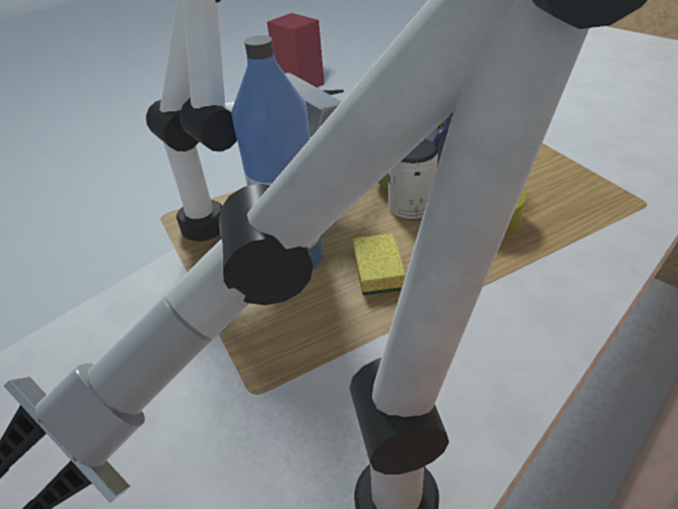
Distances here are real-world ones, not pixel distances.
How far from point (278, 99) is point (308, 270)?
0.309 metres

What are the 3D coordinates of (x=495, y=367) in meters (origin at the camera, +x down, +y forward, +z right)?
(0.131, 0.618, 0.183)

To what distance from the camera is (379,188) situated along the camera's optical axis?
0.912 meters

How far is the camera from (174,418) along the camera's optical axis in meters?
0.599

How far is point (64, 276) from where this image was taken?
6.348 ft

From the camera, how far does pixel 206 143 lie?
66.8 cm

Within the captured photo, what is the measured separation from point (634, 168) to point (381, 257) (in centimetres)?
51.0

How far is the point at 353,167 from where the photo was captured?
11.26 inches

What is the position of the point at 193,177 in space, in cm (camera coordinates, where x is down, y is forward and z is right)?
(-11.0, 77.6, -20.7)

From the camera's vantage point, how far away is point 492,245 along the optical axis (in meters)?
0.280

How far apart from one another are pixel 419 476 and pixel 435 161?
48.0 centimetres

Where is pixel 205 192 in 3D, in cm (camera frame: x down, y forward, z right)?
(-9.2, 80.4, -19.7)

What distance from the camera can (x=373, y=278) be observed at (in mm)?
705

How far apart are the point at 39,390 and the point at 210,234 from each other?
458mm

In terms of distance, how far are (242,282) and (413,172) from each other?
47.5 cm

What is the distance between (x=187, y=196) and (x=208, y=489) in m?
0.418

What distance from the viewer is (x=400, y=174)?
788mm

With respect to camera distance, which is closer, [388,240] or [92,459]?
[92,459]

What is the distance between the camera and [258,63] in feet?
1.940
